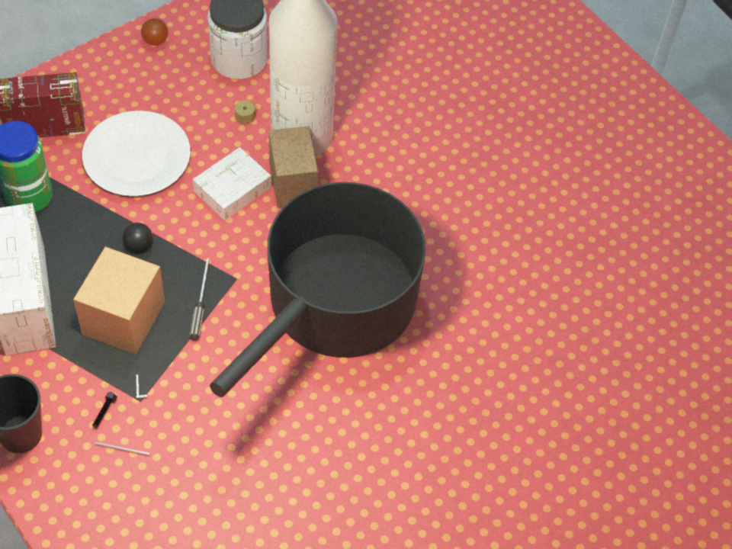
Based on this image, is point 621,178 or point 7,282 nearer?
point 7,282

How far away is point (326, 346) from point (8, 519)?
3.200 feet

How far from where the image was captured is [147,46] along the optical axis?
206.3cm

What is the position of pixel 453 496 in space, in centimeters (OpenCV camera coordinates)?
(10.6, 27.0, 169.3)

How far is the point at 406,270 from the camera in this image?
1.863 meters

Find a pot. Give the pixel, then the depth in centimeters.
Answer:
(338, 271), 185.7 centimeters

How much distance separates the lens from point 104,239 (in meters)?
1.872

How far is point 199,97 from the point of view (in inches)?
79.29

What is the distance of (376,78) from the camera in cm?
205.0

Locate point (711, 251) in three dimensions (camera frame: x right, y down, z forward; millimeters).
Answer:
(474, -32, 1908)

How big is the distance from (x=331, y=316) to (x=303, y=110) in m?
0.324

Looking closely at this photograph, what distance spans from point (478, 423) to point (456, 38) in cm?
64.8

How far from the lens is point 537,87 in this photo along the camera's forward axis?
6.739 feet

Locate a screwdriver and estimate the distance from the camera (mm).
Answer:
[198, 311], 1803 mm

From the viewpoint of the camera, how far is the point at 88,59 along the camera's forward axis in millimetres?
2044

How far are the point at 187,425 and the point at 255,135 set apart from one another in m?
0.467

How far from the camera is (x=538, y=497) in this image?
5.567 ft

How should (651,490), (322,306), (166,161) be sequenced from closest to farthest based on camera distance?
(651,490)
(322,306)
(166,161)

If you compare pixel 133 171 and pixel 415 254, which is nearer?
pixel 415 254
